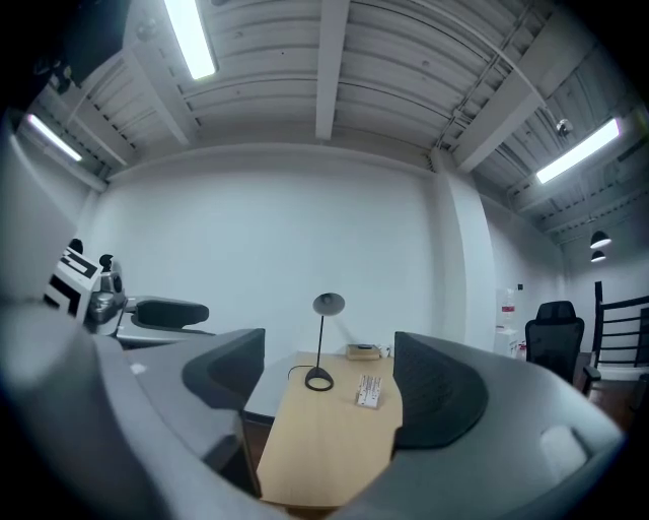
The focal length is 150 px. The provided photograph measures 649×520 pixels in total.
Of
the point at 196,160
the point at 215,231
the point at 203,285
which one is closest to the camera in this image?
the point at 203,285

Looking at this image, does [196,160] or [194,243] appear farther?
[196,160]

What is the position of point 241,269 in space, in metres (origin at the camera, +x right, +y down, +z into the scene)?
(-0.663, 0.081, 1.120)

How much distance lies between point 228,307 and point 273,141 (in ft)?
5.281

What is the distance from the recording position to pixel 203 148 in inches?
48.90

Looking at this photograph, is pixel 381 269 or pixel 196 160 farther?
pixel 196 160

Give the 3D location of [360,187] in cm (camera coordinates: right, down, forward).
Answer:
(32.8, -68.4, 136.1)

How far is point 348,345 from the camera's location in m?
1.031

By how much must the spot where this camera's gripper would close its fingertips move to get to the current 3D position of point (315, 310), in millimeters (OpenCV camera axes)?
(-38, 171, 549)

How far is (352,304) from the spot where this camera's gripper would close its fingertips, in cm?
108.5

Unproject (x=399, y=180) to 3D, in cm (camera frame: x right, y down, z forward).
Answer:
(77.2, -83.6, 142.8)

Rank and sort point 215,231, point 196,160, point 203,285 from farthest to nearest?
1. point 196,160
2. point 215,231
3. point 203,285

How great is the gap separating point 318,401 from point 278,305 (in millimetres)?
719

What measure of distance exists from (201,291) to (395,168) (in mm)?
2231

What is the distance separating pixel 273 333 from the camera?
3.403 feet

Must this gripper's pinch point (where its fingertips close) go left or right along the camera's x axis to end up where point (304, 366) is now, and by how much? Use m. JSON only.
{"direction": "left", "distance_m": 0.119}

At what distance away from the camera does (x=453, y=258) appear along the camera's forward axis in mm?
1151

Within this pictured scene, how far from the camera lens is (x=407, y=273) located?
121.6 centimetres

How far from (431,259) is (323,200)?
1.126 metres

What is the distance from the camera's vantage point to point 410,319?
1135mm

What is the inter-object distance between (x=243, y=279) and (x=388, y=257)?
1187mm

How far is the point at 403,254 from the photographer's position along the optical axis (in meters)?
1.250

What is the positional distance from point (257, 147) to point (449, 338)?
2.602 m

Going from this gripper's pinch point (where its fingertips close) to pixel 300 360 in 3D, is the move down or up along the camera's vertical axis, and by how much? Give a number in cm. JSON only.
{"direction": "down", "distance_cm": 60.2}

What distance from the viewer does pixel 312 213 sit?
1262 mm

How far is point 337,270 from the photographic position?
3.861 feet
